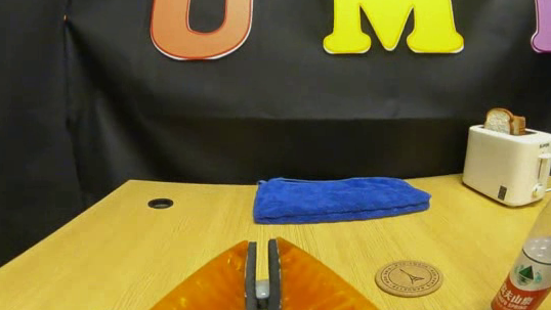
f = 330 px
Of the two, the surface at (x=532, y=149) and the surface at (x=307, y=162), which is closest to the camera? surface at (x=532, y=149)
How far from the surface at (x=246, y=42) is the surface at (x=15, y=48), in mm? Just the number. 588
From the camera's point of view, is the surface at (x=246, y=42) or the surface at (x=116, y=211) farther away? surface at (x=246, y=42)
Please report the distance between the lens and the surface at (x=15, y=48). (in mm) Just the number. 574
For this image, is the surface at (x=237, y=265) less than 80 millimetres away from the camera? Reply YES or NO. NO.
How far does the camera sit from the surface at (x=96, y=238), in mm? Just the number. 466
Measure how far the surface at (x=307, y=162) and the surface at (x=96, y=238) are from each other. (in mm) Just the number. 483
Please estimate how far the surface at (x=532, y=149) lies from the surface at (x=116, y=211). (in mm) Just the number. 800
